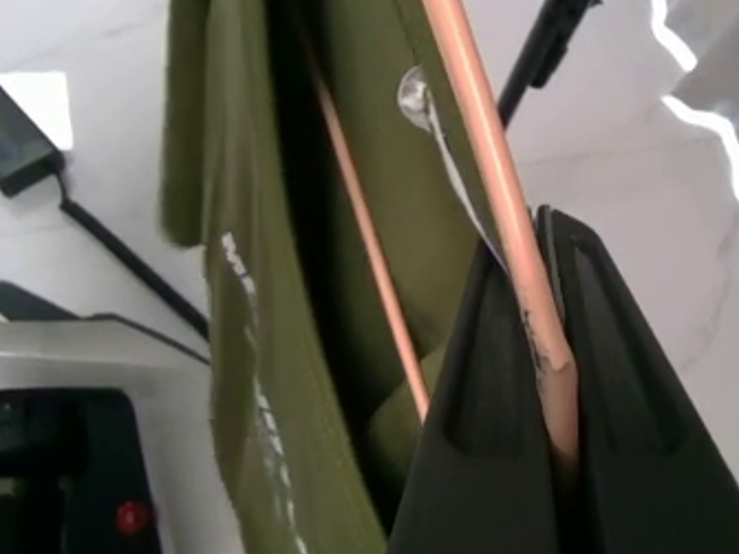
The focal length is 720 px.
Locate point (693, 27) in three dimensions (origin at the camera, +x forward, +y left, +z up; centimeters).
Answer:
(140.7, -68.6, 53.1)

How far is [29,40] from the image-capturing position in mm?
1286

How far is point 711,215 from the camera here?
130.3 centimetres

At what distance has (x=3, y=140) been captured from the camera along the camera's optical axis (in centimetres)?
116.1

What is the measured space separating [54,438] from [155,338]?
0.140 m

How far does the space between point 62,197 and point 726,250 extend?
1156 mm

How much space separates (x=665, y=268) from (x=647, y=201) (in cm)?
14.0

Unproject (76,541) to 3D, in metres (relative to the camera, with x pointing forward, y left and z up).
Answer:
(0.766, 0.289, -0.264)

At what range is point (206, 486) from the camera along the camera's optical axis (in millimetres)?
776

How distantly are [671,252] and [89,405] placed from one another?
98.5cm

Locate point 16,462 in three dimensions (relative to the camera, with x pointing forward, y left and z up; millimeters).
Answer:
(793, 358, -190)

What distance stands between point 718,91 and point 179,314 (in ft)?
3.530

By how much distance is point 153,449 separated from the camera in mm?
784

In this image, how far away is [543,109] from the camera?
1.362 m

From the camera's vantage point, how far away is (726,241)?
1283mm

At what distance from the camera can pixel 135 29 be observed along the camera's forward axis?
1328 mm

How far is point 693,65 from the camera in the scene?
4.393 ft
